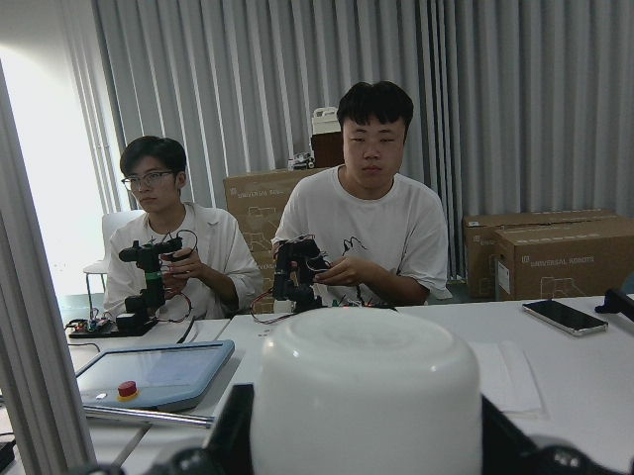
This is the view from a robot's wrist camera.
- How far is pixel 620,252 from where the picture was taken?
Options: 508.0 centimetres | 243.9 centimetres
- 243.9 centimetres
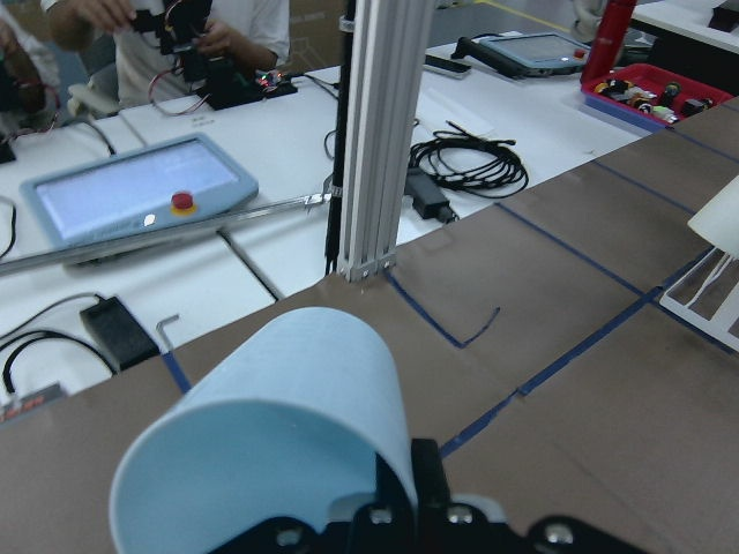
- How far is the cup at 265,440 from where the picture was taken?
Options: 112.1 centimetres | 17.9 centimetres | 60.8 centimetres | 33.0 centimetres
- 17.9 centimetres
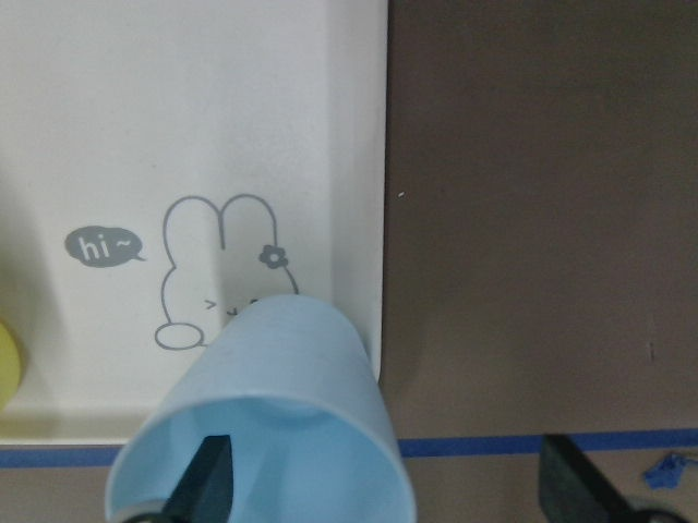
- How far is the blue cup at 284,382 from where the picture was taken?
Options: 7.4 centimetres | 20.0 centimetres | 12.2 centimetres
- 12.2 centimetres
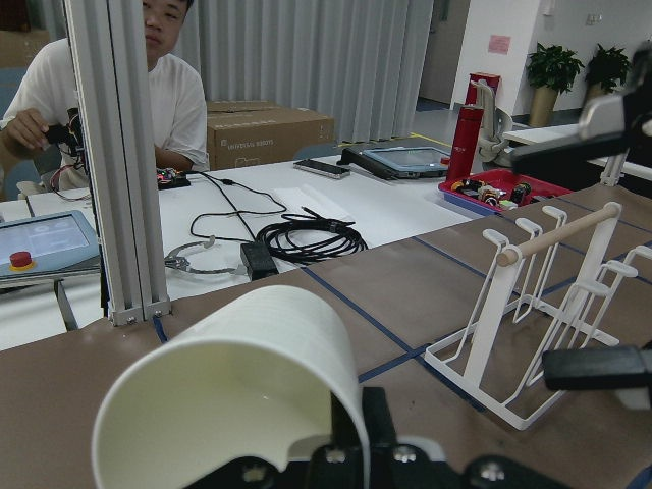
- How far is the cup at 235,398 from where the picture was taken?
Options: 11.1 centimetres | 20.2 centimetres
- 20.2 centimetres
